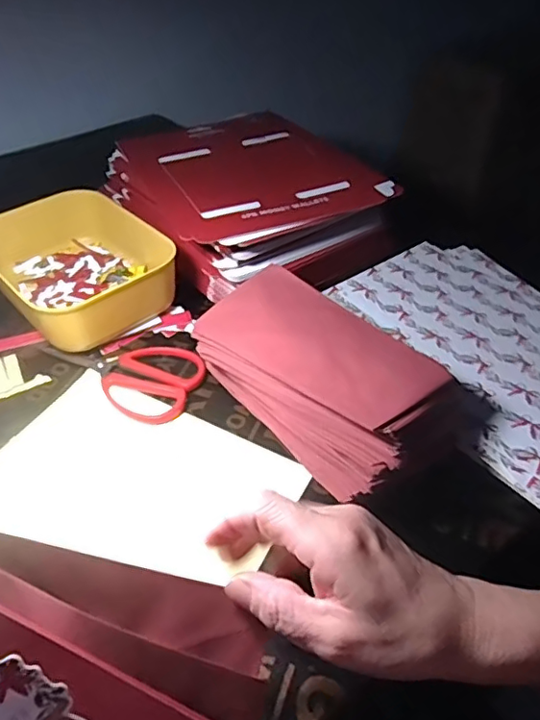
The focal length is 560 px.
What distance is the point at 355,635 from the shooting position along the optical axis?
0.251 metres

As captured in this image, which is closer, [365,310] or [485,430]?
[485,430]

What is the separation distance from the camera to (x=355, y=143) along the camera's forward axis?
3.381ft

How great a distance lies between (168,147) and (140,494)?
0.404 metres

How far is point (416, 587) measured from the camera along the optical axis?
0.261m

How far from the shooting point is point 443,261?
1.910ft

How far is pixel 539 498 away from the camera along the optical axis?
37.5 cm

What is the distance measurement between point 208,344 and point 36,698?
25.6 cm

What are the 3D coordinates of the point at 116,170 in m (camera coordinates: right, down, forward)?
(-0.177, -0.218, 0.650)

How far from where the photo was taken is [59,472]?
1.368 ft

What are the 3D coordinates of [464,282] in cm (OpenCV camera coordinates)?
(19.2, -7.7, 55.6)

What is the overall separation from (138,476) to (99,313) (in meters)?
0.150

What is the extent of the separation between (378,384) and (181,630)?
0.197 meters

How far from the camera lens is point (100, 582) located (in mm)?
256

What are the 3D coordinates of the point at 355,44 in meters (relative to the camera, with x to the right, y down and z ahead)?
(0.134, -0.495, 0.885)

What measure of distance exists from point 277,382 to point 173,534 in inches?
5.18

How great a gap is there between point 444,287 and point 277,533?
1.170ft

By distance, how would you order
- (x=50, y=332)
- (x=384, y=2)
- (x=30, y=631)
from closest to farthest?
(x=30, y=631) → (x=50, y=332) → (x=384, y=2)

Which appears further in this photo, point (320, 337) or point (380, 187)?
point (380, 187)

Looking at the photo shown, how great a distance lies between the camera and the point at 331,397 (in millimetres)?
368

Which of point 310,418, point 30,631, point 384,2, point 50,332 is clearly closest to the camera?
point 30,631

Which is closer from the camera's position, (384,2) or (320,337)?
(320,337)

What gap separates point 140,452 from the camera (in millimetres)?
435
